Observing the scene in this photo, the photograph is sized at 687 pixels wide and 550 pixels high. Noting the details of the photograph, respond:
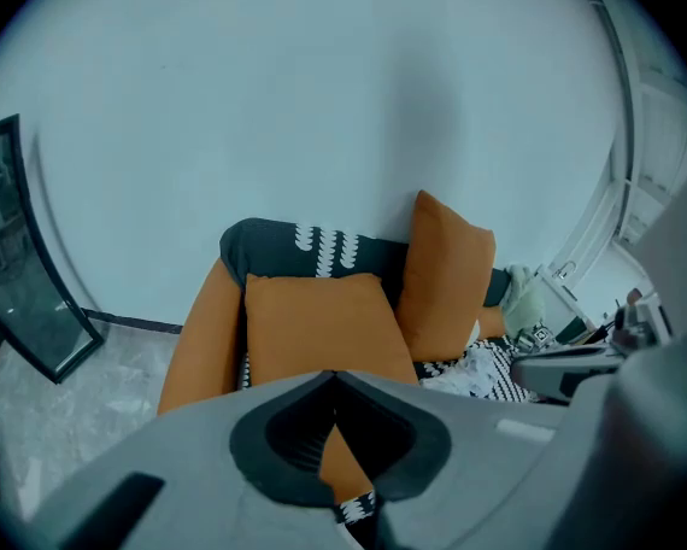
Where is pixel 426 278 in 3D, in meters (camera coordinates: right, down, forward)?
(0.233, 0.007, 0.492)

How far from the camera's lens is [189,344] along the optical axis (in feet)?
0.869

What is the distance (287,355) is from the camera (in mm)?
325

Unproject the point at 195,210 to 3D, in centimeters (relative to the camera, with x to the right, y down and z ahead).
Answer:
(-39.6, -18.1, 39.6)

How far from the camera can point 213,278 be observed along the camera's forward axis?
405mm

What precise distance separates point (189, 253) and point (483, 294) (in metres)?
1.005

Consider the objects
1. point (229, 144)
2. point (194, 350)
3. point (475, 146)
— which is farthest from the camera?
point (475, 146)

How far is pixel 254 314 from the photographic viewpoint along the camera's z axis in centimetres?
36.8

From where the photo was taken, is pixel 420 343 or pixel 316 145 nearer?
pixel 316 145

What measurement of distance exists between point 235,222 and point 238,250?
9.0cm

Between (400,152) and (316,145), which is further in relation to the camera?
(400,152)

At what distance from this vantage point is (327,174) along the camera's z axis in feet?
1.436

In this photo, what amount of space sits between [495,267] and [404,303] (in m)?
0.762

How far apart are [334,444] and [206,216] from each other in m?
0.606

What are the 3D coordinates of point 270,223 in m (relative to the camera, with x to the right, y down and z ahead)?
(-0.192, -0.138, 0.455)

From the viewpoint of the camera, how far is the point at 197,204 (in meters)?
0.388

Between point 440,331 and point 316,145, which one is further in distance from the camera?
point 440,331

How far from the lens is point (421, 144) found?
431 millimetres

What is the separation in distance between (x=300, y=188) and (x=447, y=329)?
614mm

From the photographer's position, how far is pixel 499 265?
86.4cm

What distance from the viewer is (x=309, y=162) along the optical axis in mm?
409

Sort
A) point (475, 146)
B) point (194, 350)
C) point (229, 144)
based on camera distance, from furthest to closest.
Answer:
point (475, 146) → point (229, 144) → point (194, 350)

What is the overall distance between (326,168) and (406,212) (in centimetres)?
28.3
